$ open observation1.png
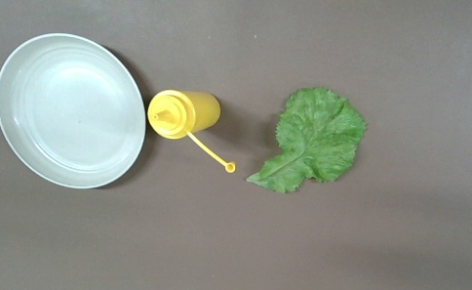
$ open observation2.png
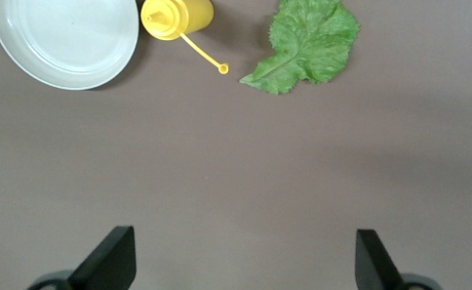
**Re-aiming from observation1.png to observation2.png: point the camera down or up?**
down

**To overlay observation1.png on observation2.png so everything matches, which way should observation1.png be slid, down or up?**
up

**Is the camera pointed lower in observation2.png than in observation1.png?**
yes

